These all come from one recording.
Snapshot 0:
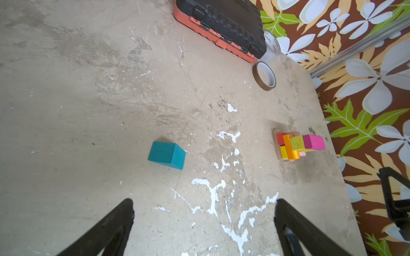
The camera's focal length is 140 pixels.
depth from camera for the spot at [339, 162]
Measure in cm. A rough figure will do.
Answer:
63cm
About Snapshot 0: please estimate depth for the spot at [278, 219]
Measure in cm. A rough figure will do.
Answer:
9cm
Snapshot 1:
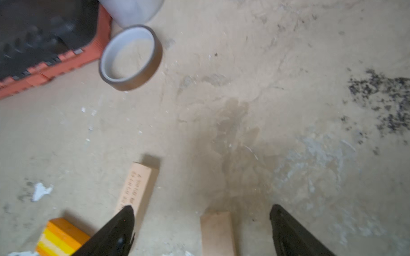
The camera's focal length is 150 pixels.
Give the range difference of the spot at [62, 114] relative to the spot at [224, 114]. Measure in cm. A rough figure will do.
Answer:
6cm
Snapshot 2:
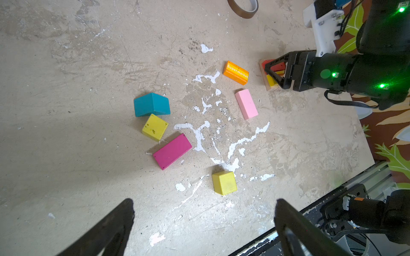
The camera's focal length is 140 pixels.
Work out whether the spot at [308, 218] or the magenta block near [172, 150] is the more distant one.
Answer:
the spot at [308, 218]
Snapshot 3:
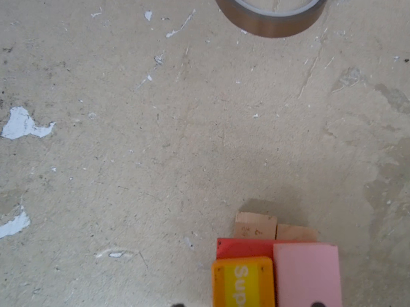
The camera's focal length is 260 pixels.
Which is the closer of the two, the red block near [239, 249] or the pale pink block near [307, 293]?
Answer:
the pale pink block
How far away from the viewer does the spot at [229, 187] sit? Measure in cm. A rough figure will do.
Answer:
17cm
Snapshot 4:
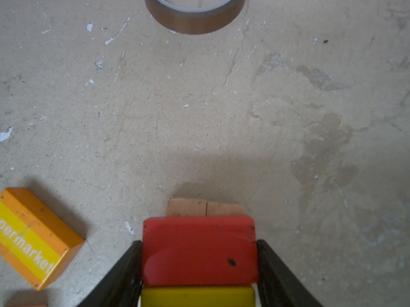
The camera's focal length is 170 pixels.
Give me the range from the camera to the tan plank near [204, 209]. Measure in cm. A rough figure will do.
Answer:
11cm
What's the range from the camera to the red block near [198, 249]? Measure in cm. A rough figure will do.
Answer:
9cm
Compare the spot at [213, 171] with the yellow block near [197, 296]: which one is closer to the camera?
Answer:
the yellow block near [197, 296]
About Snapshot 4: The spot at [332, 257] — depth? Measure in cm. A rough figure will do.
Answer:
12cm
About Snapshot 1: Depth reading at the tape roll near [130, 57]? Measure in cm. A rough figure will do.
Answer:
22cm
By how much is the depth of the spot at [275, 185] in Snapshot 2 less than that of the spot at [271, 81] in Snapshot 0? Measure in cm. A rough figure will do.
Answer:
16cm
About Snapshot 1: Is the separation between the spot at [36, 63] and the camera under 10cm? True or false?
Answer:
false
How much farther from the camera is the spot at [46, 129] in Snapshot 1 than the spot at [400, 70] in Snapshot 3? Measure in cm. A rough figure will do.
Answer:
4cm
